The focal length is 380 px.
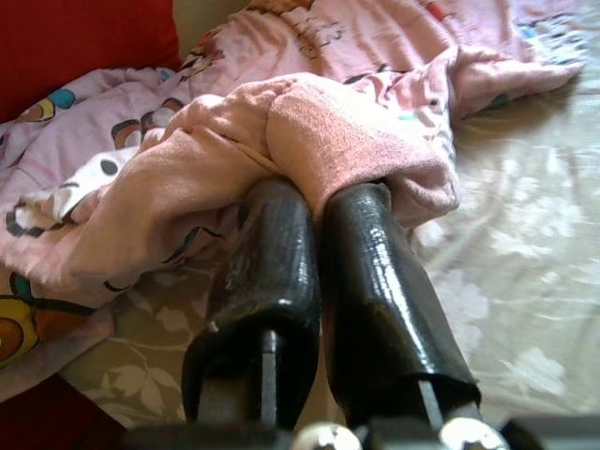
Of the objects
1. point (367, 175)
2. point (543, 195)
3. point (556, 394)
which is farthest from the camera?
point (543, 195)

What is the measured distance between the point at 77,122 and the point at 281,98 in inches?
20.95

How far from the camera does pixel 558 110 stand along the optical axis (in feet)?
1.816

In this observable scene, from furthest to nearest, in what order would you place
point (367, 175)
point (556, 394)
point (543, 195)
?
point (543, 195), point (556, 394), point (367, 175)

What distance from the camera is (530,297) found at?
0.381 metres

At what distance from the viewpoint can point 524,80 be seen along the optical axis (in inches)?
21.71

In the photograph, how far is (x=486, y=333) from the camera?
0.361 meters

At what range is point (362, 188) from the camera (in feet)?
0.240

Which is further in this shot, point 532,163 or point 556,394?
point 532,163

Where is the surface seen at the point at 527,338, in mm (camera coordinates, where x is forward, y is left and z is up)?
(355, -224, -113)

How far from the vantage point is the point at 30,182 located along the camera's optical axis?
0.412 m

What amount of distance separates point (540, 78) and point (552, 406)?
1.538ft

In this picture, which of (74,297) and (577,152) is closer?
(74,297)

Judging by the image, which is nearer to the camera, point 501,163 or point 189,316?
point 189,316

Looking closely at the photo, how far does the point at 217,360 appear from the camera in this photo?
75mm

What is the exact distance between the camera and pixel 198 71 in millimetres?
671

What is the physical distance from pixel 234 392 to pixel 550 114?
64.9cm

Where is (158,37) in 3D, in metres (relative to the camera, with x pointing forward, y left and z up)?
(0.723, 0.268, 0.359)

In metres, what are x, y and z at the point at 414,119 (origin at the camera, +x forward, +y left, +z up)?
(0.478, -0.154, 0.132)

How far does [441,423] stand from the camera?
2.59 inches

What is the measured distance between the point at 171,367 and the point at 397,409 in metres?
0.352

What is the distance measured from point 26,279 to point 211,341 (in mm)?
378

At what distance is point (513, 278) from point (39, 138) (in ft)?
1.943
